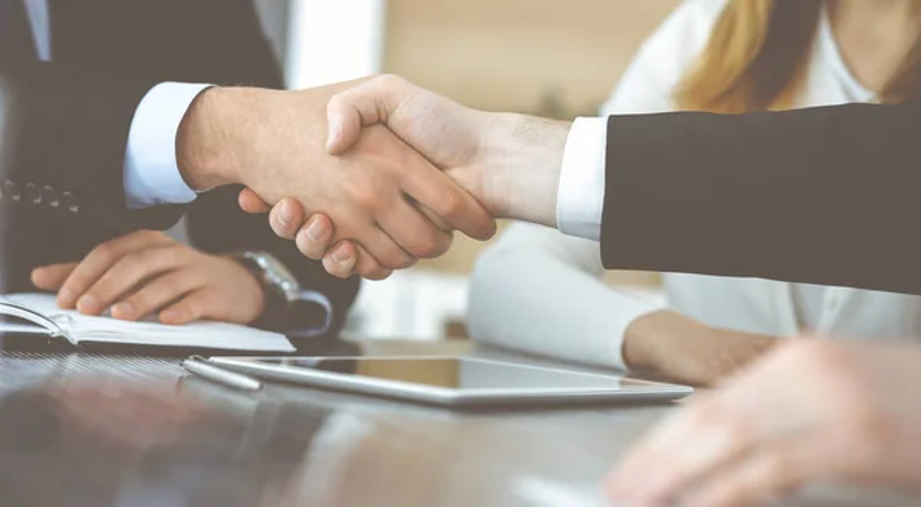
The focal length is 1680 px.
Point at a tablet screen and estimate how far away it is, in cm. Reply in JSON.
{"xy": [455, 374], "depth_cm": 94.6}
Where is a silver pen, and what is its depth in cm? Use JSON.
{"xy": [220, 375], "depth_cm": 92.2}
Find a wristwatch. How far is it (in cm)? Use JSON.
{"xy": [272, 284], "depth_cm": 132.1}
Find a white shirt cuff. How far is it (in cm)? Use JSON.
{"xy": [158, 148], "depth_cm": 122.9}
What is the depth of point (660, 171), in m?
1.100
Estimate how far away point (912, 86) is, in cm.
147.7
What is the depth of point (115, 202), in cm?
121.3
